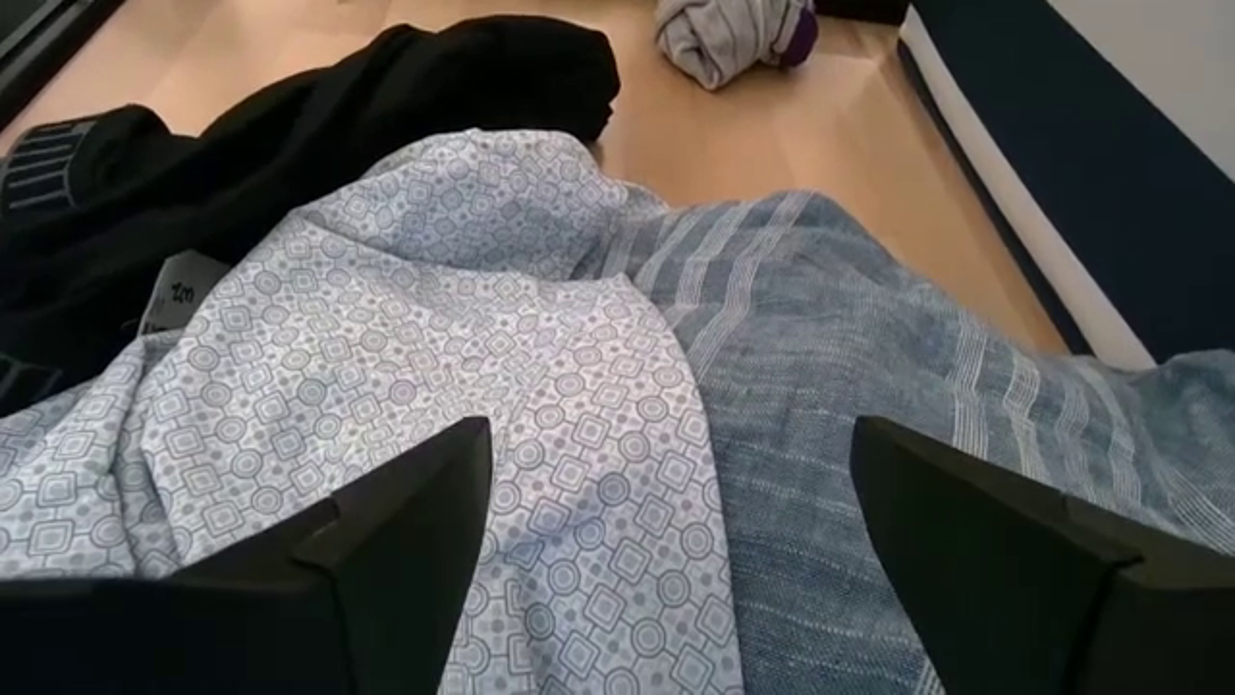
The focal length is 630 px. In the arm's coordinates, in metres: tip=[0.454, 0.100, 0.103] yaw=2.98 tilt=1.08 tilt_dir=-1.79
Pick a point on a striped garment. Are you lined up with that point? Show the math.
Striped garment: at (824, 338)
Spot straight below the gripper: (652, 519)
Gap right in the picture ≈ 0.048 m
Gap up in the picture ≈ 0.052 m
Picture right, in the arm's axes = (cos(yaw), sin(yaw)) = (cos(2.98), sin(2.98)) = (-0.987, 0.161)
Picture up, in the arm's axes = (-sin(yaw), cos(yaw)) = (-0.161, -0.987)
Move = gap right × picture right + gap up × picture up = 0.048 × (-0.987, 0.161) + 0.052 × (-0.161, -0.987) = (-0.056, -0.044) m
Target = tip + move = (0.454, 0.100) + (-0.056, -0.044) = (0.398, 0.056) m
Distance to move = √((-0.056)² + (-0.044)²) = 0.071 m
Lined up (within 0.02 m)? 0.071 ≥ 0.02, so no
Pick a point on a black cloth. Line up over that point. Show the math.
Black cloth: at (126, 194)
Spot straight below the gripper: (652, 519)
Gap right in the picture ≈ -0.166 m
Gap up in the picture ≈ 0.111 m
Picture right, in the arm's axes = (cos(yaw), sin(yaw)) = (cos(2.98), sin(2.98)) = (-0.987, 0.161)
Picture up, in the arm's axes = (-sin(yaw), cos(yaw)) = (-0.161, -0.987)
Move = gap right × picture right + gap up × picture up = -0.166 × (-0.987, 0.161) + 0.111 × (-0.161, -0.987) = (0.146, -0.136) m
Target = tip + move = (0.454, 0.100) + (0.146, -0.136) = (0.600, -0.036) m
Distance to move = √(0.146² + (-0.136)²) = 0.200 m
Lined up already (within 0.02 m)? 0.200 ≥ 0.02, so no
